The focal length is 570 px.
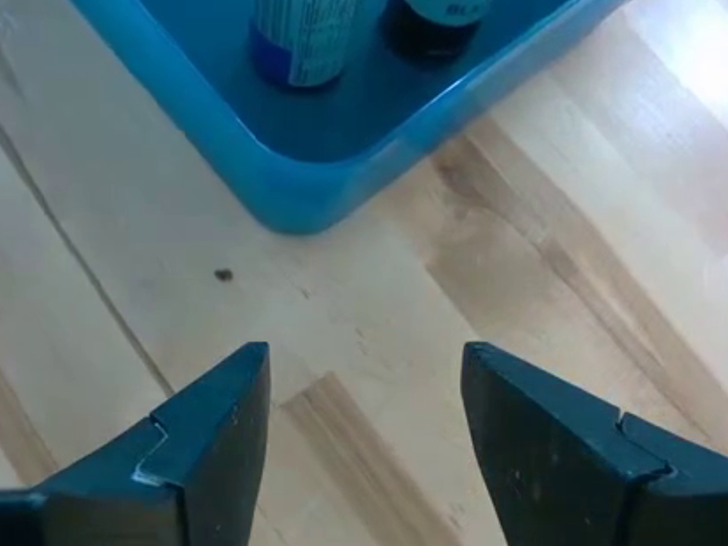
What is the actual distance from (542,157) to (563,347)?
6.8 centimetres

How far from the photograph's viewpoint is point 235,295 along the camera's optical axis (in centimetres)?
17.4

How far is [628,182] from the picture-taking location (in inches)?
8.34

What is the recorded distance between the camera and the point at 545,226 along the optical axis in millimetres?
200

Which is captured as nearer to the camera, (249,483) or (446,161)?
(249,483)

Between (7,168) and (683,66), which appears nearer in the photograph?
(7,168)

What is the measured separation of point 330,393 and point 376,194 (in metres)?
0.066

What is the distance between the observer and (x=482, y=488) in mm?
170

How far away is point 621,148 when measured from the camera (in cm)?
21.6

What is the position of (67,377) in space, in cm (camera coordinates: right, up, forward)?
(-8.5, -3.0, 15.8)

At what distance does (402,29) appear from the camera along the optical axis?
196mm

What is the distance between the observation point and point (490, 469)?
0.094m

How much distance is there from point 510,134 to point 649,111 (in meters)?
0.058

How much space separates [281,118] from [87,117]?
0.064 metres

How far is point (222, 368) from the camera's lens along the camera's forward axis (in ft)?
0.295

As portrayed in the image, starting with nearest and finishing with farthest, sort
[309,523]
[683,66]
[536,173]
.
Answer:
1. [309,523]
2. [536,173]
3. [683,66]

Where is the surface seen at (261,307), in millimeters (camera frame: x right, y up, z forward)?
(-32, -11, 174)

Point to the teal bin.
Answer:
(344, 155)
